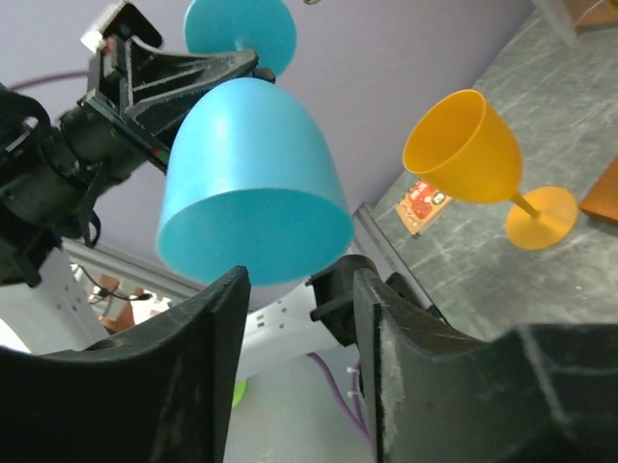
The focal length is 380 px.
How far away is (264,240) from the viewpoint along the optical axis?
0.562ft

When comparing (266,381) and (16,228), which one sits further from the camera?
(266,381)

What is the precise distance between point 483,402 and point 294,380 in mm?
628

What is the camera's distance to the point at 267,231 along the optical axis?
17.0 centimetres

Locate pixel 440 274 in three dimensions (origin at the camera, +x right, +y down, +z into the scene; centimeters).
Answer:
(15.6, 5.7, 47.6)

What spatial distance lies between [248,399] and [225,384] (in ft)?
2.216

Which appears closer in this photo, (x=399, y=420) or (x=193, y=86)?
(x=399, y=420)

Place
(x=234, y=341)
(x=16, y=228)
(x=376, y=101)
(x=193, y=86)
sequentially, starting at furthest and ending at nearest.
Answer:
(x=376, y=101), (x=16, y=228), (x=193, y=86), (x=234, y=341)

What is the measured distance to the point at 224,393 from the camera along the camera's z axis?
110 mm

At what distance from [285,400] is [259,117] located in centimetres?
56.3

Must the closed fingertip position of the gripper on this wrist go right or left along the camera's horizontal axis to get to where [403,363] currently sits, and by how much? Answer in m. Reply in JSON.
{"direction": "right", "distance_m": 0.019}

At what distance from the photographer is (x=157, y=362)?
64mm

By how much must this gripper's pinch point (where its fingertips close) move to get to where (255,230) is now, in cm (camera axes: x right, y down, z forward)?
(-2.4, -1.6, 1.9)

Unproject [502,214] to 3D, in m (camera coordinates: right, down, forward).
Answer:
(0.217, -0.017, 0.441)

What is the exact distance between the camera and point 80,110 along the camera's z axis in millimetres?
243

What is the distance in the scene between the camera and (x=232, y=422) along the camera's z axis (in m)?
0.730

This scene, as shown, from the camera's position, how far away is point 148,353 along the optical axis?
6.5cm

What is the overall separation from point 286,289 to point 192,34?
566 millimetres

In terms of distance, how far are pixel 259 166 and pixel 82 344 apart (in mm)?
345

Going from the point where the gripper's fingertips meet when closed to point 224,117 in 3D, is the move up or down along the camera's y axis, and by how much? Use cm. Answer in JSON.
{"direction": "up", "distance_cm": 6.6}

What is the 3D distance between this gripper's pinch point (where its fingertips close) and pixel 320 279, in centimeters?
25.6

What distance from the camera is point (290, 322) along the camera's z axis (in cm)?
38.6

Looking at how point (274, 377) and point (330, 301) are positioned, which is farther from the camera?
point (274, 377)

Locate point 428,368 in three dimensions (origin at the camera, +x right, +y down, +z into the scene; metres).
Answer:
(0.016, 0.020, 0.053)

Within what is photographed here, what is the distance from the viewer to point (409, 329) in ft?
0.275

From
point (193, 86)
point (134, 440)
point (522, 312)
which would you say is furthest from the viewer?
point (522, 312)

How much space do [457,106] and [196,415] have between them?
33.7cm
